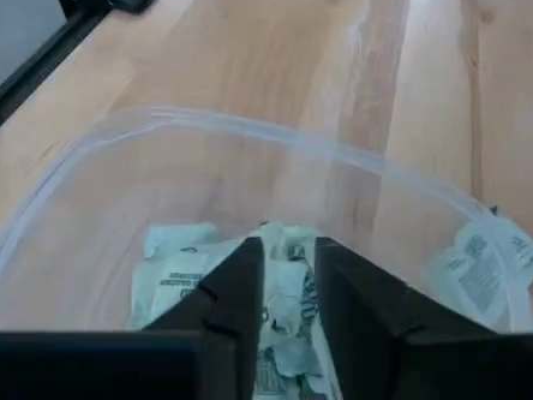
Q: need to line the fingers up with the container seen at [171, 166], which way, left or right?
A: left
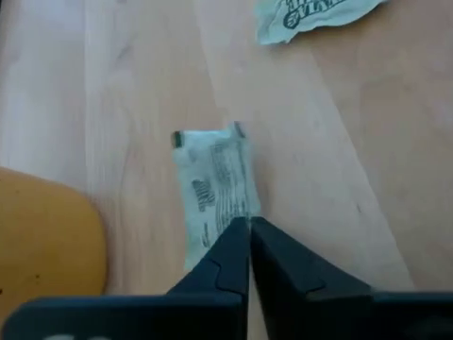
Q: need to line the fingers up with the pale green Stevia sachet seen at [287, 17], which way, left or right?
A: right
